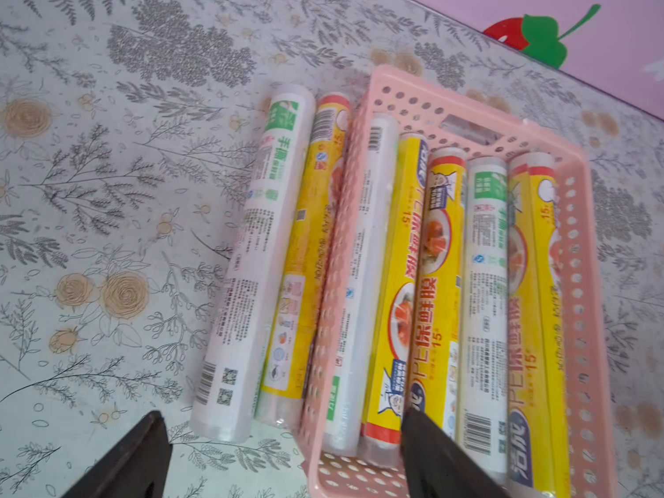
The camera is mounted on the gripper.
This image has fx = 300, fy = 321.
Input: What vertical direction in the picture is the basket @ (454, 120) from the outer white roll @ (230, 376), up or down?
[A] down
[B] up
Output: [B] up
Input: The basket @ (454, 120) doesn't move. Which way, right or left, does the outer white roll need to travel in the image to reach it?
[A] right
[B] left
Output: [A] right
